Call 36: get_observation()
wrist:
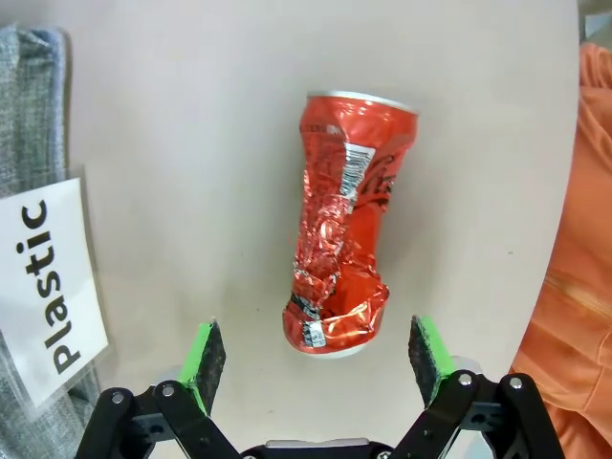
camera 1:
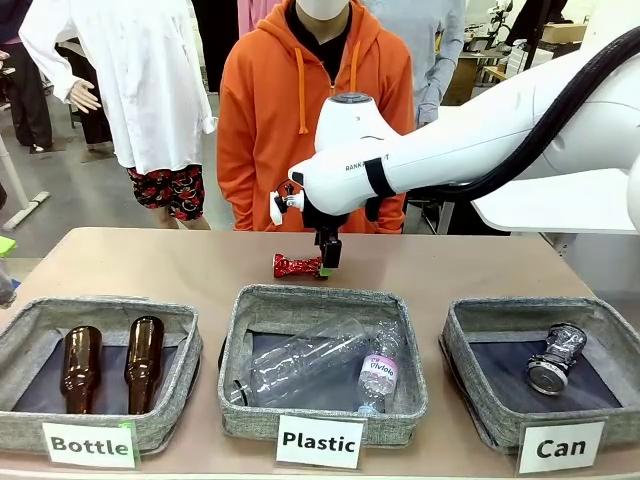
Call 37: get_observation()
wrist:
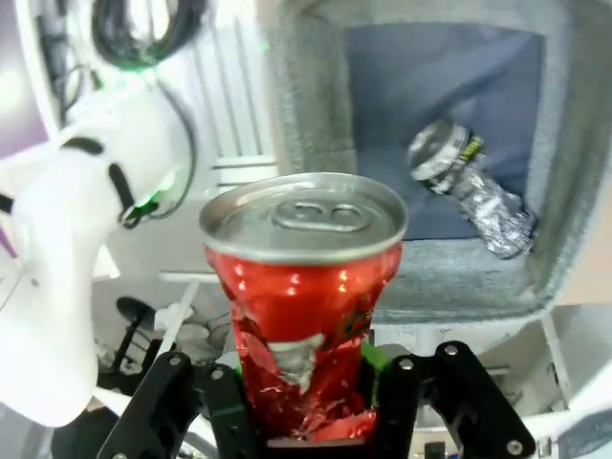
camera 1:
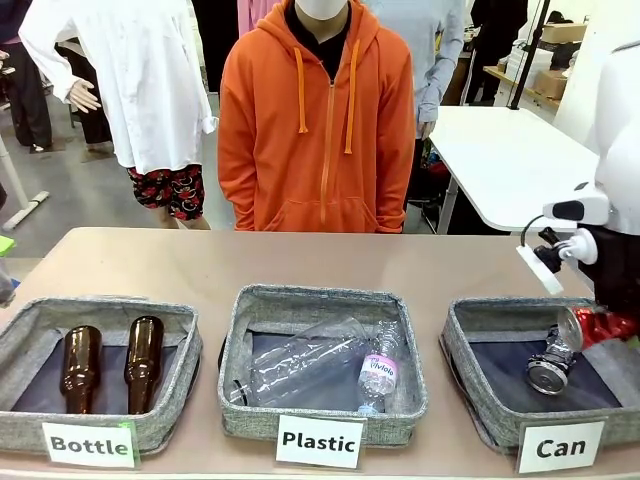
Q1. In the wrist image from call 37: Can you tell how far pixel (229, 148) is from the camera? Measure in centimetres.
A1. 46.4

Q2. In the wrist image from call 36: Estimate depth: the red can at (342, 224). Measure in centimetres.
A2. 14.5

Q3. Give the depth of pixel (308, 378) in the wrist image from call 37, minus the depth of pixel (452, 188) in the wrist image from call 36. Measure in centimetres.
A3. -9.8

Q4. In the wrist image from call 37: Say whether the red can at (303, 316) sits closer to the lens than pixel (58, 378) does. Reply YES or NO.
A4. YES

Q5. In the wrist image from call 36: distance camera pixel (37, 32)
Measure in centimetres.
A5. 12.5

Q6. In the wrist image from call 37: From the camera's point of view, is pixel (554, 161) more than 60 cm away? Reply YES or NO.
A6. NO

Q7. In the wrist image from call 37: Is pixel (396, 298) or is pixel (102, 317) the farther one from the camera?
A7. pixel (102, 317)

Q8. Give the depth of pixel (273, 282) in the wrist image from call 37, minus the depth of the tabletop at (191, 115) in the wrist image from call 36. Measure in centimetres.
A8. -7.9

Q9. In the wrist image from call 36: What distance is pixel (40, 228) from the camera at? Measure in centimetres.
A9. 13.6

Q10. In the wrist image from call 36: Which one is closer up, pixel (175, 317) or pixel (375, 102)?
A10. pixel (375, 102)

